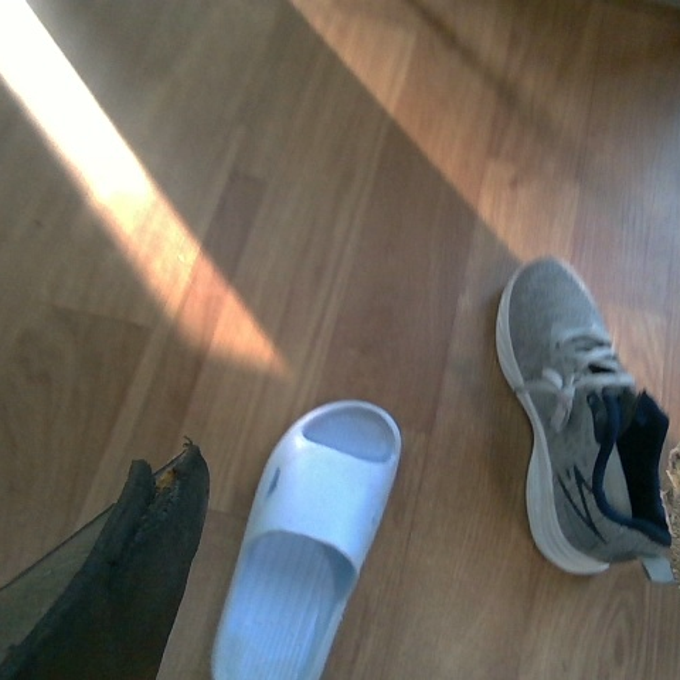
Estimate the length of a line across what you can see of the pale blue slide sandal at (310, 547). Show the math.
Physical span ≈ 9.6 cm
Opposite edges: (247, 526), (361, 564)
Apparent span = √((361 - 247)² + (564 - 526)²) = 120 px
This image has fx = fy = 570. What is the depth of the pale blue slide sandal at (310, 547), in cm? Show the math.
Depth = focal length · physical span / apparent span = 570 · 9.6 / 120 = 45.6 cm
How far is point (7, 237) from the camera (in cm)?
53.1
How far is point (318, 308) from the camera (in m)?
0.543
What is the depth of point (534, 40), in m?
0.645
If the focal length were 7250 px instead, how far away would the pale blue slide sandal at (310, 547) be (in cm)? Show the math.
Depth = focal length · physical span / apparent span = 7250 · 9.6 / 120 = 580.0 cm
